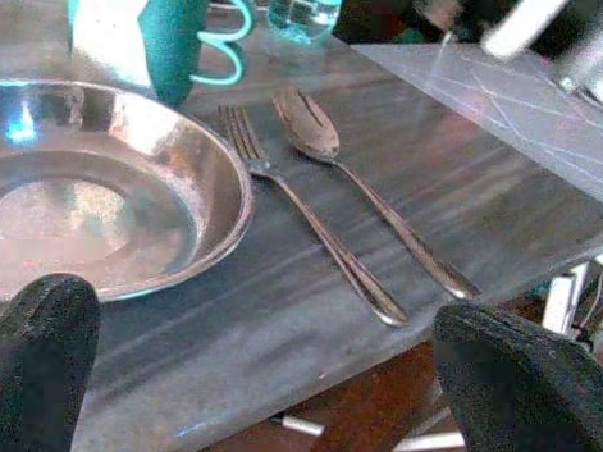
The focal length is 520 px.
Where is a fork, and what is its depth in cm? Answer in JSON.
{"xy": [243, 138], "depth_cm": 30.3}
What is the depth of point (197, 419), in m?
0.173
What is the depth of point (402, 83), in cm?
44.9
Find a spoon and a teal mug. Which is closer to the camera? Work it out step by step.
Spoon: at (314, 136), depth: about 32.3 cm
Teal mug: at (138, 33), depth: about 26.4 cm
Depths: 26.4 < 32.3
Closer to the camera: teal mug
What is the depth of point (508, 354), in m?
0.078
